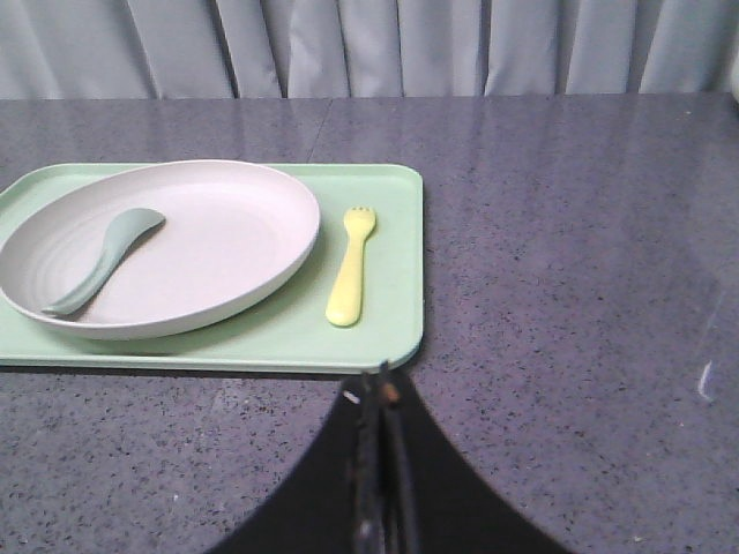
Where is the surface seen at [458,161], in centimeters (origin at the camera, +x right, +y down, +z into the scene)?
(9.3, -10.2, 56.5)

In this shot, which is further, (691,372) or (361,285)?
(361,285)

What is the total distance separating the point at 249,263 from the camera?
0.420 meters

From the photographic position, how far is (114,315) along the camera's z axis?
377mm

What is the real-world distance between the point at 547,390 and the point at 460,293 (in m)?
0.096

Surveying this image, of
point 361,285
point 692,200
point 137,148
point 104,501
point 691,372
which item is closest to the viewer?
point 104,501

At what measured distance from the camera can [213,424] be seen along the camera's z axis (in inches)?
12.15

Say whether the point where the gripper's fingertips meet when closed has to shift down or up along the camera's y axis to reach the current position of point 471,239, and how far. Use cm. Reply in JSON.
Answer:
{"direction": "up", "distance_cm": 5.1}

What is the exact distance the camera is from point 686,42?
674 mm

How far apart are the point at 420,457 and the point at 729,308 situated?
14.43 inches

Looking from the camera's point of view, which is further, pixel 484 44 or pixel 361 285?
pixel 484 44

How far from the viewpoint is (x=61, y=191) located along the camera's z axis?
53.7cm

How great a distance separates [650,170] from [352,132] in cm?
30.5

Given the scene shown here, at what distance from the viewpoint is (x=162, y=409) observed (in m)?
0.319

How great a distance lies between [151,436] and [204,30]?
0.558 m

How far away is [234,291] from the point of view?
39.4 centimetres

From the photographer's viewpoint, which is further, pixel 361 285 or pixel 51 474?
pixel 361 285

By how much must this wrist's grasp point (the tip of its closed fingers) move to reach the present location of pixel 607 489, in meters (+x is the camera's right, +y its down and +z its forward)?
(0.110, 0.074, 0.152)

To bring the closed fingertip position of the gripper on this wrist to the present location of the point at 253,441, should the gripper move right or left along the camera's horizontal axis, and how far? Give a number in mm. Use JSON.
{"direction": "left", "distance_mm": 62}

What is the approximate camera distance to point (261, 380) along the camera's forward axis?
0.333 meters

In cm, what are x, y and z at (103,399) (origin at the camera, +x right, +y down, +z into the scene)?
(-15.0, 7.8, 32.7)

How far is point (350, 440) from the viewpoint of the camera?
3.41 inches

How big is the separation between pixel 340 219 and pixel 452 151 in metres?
0.175

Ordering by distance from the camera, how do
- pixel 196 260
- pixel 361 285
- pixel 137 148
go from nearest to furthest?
pixel 361 285 < pixel 196 260 < pixel 137 148

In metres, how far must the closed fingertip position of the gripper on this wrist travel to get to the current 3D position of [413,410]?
0.023

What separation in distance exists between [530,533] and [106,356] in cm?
32.7

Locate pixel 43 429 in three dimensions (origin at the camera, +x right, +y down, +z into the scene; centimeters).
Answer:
(-17.5, 9.1, 31.2)
